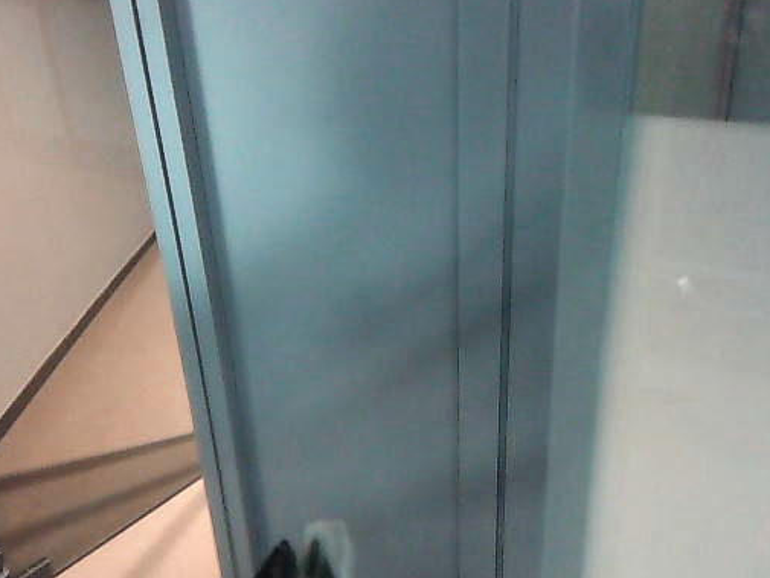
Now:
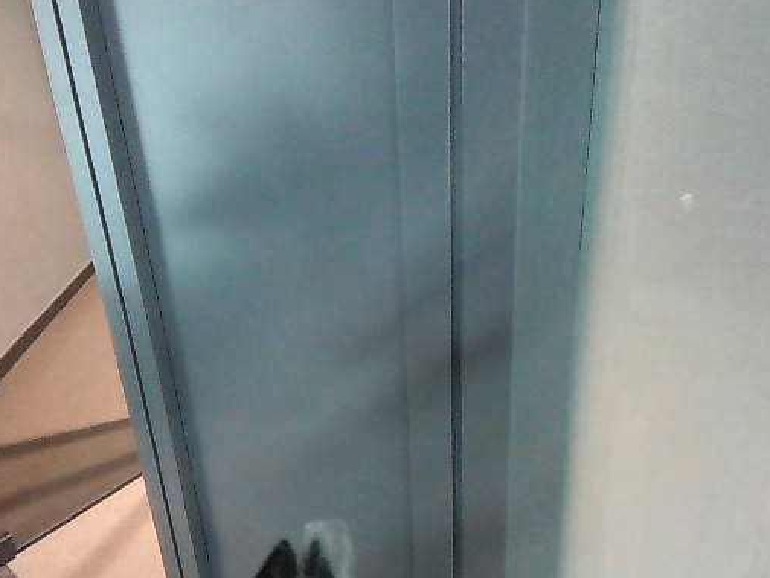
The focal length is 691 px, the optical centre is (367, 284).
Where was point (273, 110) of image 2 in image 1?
[357, 294]
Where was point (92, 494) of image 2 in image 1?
[123, 519]
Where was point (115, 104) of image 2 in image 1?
[216, 262]
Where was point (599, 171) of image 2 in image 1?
[618, 377]
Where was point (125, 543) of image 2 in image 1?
[157, 567]
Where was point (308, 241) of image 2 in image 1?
[380, 391]
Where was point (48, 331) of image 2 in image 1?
[73, 353]
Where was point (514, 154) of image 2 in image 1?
[553, 363]
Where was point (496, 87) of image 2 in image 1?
[540, 317]
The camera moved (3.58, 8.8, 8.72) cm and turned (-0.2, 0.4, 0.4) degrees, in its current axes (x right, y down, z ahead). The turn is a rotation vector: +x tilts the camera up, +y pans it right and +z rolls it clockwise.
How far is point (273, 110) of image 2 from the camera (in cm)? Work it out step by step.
In image 1: (357, 294)
Lens distortion: small
With the camera's turn undone = (357, 294) rotated by (0.2, -0.4, -0.4) degrees = (352, 292)
Parallax in y = 292 - 110 = 182 px
Pixels from centre = 292 - 284 = 8 px
Depth = (focal length * move down - pixels from centre * move ahead) / parallax = (691 * 8.8 - 8 * 8.72) / 182 = (6080.8 - 69.76) / 182 = 6011.04 / 182 = 33.0 cm
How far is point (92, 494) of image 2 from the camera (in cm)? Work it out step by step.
In image 1: (123, 519)
Lens distortion: small
With the camera's turn undone = (123, 519) rotated by (0.2, -0.4, -0.4) degrees = (119, 519)
Parallax in x = 119 - 92 = 27 px
Pixels from centre = 119 - 367 = -248 px
Depth = (focal length * move right - pixels from centre * move ahead) / parallax = (691 * 3.58 - (-248) * 8.72) / 27 = (2473.78 - (-2162.56)) / 27 = 4636.34 / 27 = 171.7 cm
